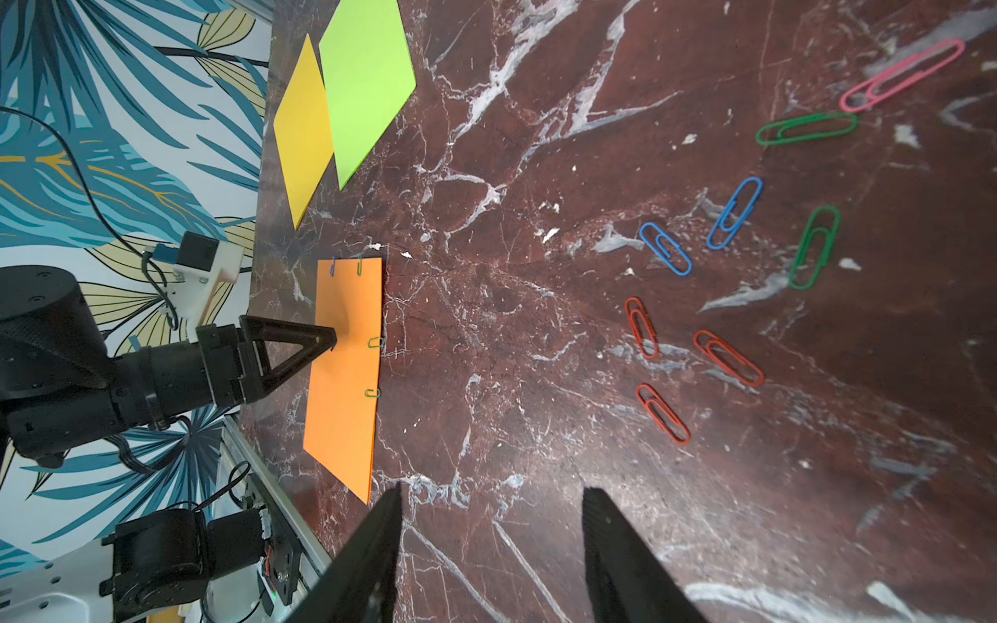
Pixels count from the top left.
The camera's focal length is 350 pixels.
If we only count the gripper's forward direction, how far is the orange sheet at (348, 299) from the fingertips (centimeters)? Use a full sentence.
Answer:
The axial distance from the jaws to the orange sheet at (348, 299) is 26.5 centimeters.
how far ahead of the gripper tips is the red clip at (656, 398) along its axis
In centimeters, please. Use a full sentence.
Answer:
Depth-wise, along the approach, the red clip at (656, 398) lies in front of the fingers by 6.5 centimeters.
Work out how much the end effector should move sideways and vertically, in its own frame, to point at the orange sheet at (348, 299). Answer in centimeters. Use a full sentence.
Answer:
The sideways and vertical offset from the gripper's axis to the orange sheet at (348, 299) is 15.0 centimeters to the left and 6.9 centimeters down.
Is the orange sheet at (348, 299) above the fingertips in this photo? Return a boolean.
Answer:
True.
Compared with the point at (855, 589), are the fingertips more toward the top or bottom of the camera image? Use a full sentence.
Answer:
The fingertips are nearer the top of the camera image than the point at (855, 589).
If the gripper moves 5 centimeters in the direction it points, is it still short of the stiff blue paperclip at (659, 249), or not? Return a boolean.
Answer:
True
